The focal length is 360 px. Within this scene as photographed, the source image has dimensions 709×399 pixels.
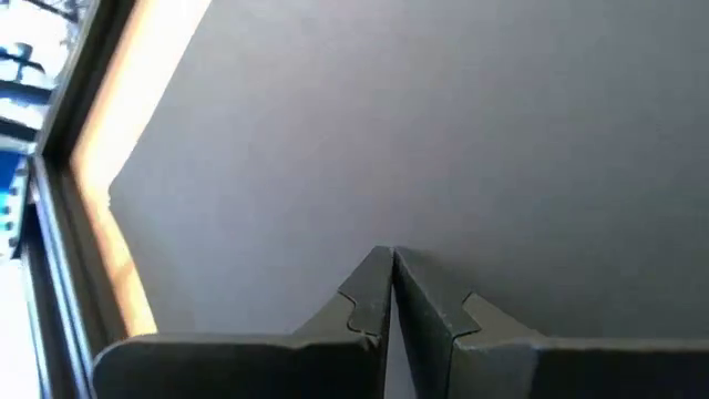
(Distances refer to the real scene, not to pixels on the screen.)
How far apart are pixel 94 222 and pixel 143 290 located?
0.089m

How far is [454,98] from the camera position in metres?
0.104

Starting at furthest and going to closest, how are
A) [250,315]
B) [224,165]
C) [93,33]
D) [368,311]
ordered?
[93,33] > [224,165] > [250,315] > [368,311]

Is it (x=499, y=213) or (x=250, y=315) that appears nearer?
(x=499, y=213)

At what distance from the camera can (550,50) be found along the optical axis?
3.58 inches

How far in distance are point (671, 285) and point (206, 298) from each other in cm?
16.3

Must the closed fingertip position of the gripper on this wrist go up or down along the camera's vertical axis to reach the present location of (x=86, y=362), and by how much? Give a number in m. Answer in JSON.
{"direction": "down", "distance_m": 0.064}

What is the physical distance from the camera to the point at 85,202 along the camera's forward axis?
0.860 feet

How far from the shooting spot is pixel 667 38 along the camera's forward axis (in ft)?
0.254

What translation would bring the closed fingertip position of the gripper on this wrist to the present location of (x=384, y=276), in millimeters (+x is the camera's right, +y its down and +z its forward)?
(-4, -2, -27)

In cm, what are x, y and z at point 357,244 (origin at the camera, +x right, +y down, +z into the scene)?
(0.0, 1.4, 11.8)

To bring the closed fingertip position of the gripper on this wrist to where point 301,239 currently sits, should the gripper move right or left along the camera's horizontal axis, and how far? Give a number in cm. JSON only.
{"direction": "left", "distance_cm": 3.0}

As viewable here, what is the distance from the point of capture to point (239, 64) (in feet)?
0.557

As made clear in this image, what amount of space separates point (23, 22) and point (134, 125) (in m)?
3.708

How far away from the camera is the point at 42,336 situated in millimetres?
219

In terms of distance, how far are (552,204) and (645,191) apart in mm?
18

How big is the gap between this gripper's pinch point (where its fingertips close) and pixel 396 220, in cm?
1.4

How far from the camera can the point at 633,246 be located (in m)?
0.077

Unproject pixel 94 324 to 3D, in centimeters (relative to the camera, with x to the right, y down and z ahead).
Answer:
(-14.6, 6.8, 19.7)

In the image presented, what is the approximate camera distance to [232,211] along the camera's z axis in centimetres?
16.0

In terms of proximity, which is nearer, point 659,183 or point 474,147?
point 659,183

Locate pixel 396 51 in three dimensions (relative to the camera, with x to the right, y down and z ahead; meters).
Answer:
(0.013, -0.050, 0.118)

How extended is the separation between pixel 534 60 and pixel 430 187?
1.69 inches

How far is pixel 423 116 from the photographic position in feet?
0.360

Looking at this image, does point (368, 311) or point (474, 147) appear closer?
point (368, 311)

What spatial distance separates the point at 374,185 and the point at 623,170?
66mm

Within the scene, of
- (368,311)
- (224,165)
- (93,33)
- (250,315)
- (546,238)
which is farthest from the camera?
(93,33)
